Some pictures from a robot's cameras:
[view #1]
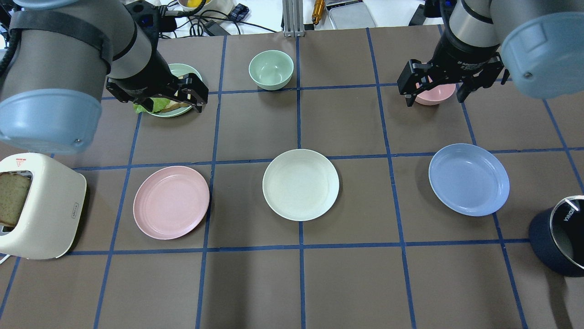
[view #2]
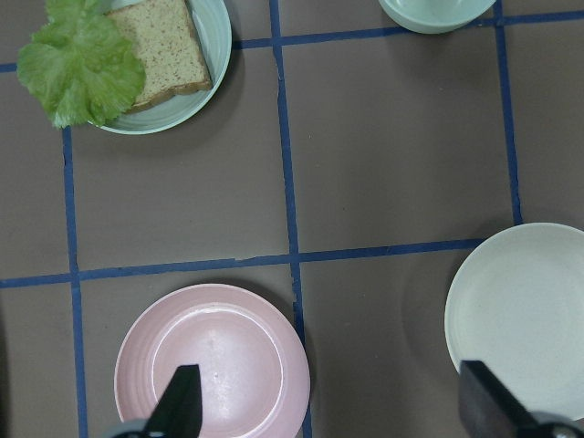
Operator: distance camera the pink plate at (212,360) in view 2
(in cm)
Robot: 46.0 centimetres
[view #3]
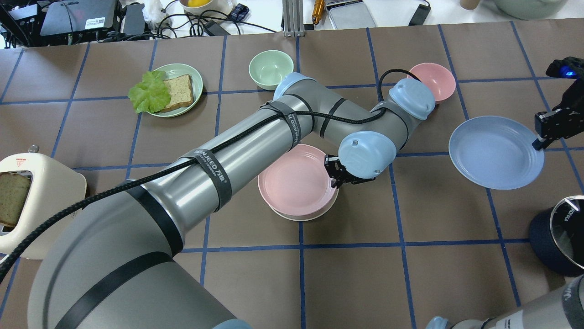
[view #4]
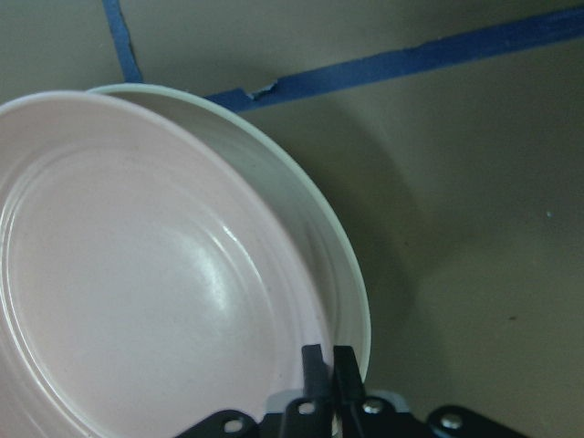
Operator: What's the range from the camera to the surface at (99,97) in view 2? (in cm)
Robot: 44.2 centimetres
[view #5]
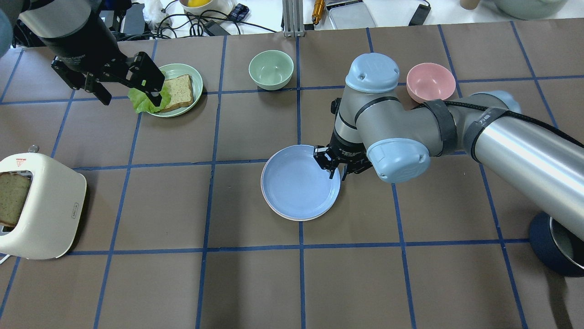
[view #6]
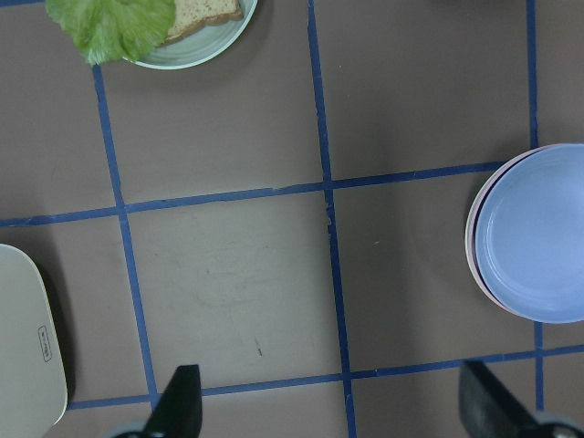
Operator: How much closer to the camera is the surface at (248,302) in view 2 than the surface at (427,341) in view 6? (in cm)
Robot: 7.4 centimetres
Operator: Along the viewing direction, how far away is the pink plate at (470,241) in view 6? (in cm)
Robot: 48.0 centimetres
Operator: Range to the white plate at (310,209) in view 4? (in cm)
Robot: 16.6 centimetres
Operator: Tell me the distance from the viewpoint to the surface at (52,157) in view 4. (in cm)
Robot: 17.4 centimetres
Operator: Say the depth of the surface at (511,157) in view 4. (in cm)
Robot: 15.6 centimetres
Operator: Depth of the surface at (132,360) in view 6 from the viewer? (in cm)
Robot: 52.3 centimetres
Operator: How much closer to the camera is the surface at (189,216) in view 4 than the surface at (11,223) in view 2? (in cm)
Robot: 31.0 centimetres
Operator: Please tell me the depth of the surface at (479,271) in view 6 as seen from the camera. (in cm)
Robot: 48.3 centimetres
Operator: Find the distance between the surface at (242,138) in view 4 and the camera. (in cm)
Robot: 16.8 centimetres
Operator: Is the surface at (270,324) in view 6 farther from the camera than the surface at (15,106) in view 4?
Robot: yes
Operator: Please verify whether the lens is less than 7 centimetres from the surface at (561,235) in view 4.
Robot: no
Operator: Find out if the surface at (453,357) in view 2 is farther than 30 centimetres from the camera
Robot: yes
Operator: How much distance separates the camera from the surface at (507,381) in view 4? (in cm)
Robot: 18.5 centimetres
